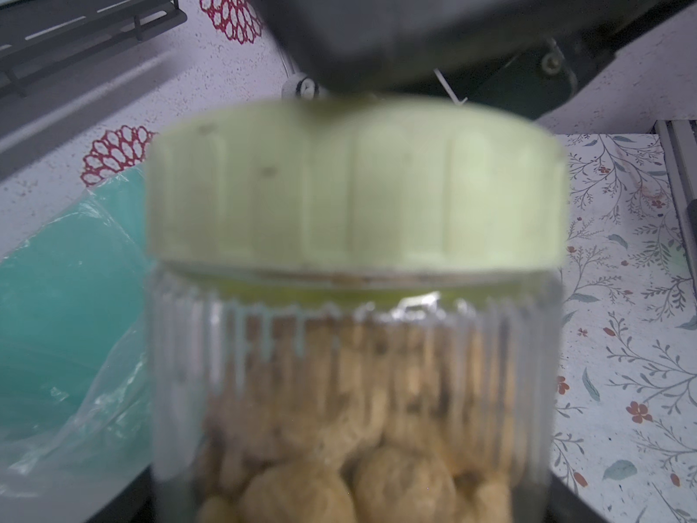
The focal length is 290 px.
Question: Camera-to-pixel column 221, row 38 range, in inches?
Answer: 23.2 inches

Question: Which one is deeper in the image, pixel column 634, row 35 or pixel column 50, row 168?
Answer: Pixel column 50, row 168

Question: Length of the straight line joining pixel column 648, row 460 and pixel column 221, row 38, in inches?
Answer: 33.5 inches

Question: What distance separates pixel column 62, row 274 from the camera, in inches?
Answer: 9.2 inches

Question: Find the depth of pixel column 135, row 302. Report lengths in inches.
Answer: 10.9 inches

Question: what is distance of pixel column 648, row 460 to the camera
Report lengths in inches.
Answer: 10.1 inches

